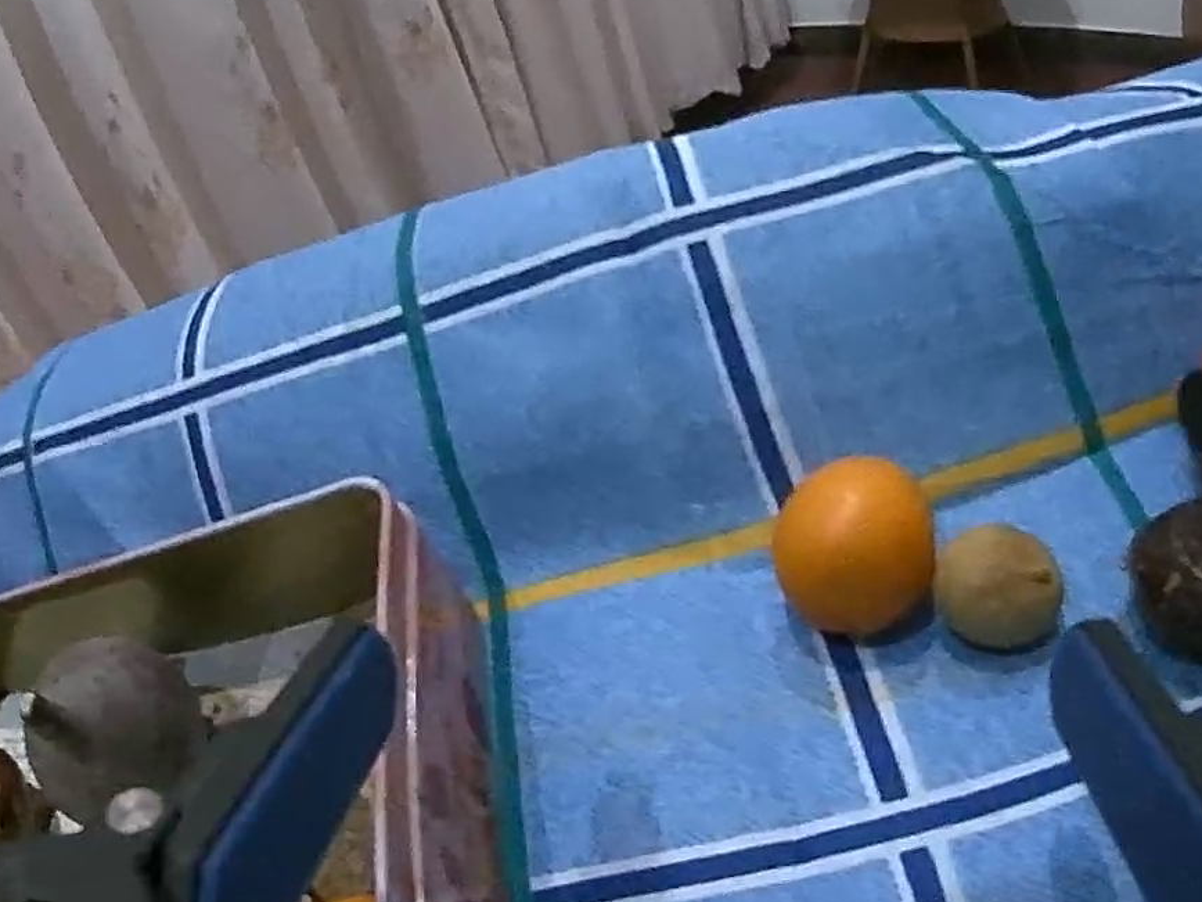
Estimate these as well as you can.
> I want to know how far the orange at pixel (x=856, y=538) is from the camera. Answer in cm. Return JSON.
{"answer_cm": 16.6}
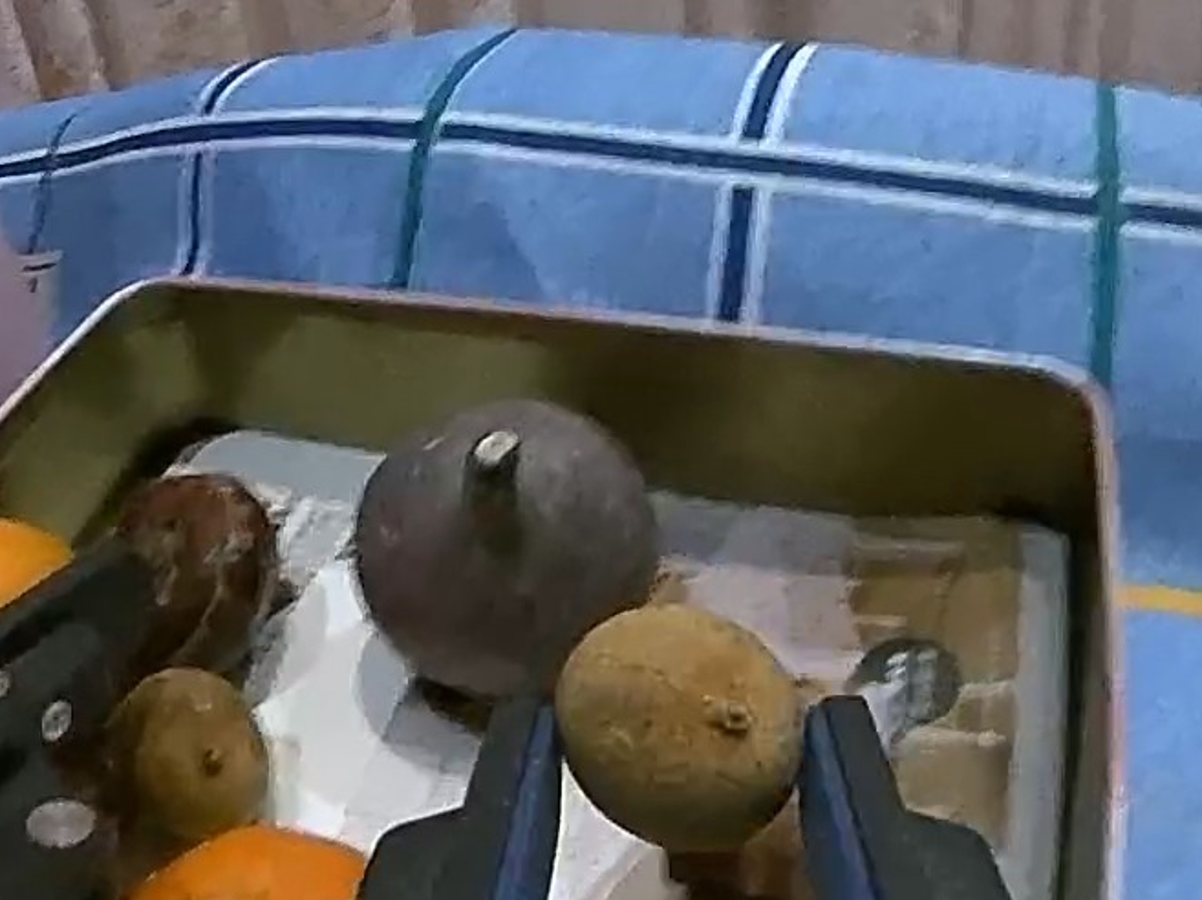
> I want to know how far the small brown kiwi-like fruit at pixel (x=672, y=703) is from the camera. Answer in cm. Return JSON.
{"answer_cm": 11.0}
